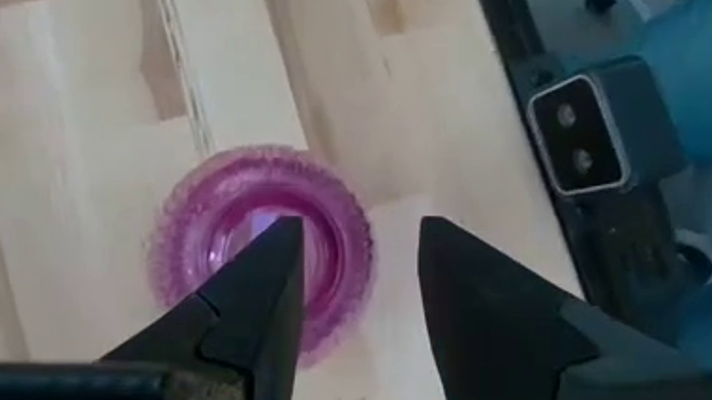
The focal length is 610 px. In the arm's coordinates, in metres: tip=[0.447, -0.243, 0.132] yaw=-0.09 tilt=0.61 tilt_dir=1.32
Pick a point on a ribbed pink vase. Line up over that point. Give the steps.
Ribbed pink vase: pixel (254, 186)
Going straight down, the gripper lands at: (343, 255)
Error right in the picture ≈ -0.021 m
Error up in the picture ≈ 0.016 m
Picture right, in the arm's axes = (cos(yaw), sin(yaw)) = (cos(-0.09), sin(-0.09)) = (0.996, -0.090)
Picture up, in the arm's axes = (-sin(yaw), cos(yaw)) = (0.090, 0.996)
Move = error right * picture right + error up * picture up = -0.021 * (0.996, -0.090) + 0.016 * (0.090, 0.996) = (-0.019, 0.018) m
New position = tip + move = (0.447, -0.243) + (-0.019, 0.018) = (0.428, -0.225) m
Length of the move = sqrt((-0.019)^2 + 0.018^2) = 0.026 m
Lined up already (within 0.02 m)? 0.026 >= 0.02, so no
